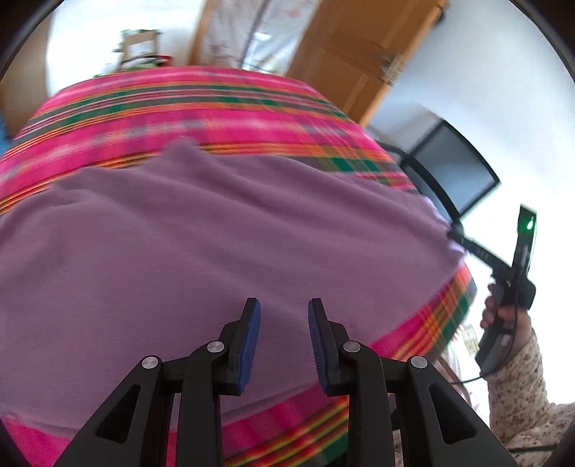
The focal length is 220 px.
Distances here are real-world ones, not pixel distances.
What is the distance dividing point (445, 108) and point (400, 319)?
119.1cm

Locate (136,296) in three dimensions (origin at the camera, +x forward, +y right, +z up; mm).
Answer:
(110, -91, -29)

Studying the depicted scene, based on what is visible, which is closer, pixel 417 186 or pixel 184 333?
pixel 184 333

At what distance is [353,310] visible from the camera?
0.168 meters

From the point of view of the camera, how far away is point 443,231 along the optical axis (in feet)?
0.935

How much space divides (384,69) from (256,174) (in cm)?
104.0

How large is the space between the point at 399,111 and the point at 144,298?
139.8cm

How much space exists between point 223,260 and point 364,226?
0.499ft

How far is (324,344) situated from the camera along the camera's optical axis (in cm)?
8.2

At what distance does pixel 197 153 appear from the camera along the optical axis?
6.95 inches

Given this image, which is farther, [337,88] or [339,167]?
[337,88]

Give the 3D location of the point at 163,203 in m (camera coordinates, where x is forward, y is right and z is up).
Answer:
(0.146, -0.093, 0.033)

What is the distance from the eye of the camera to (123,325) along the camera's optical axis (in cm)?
9.9

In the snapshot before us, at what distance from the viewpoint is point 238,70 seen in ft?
1.500

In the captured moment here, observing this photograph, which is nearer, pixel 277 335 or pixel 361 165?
pixel 277 335

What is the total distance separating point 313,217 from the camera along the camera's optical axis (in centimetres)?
20.0

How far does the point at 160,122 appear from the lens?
0.227m

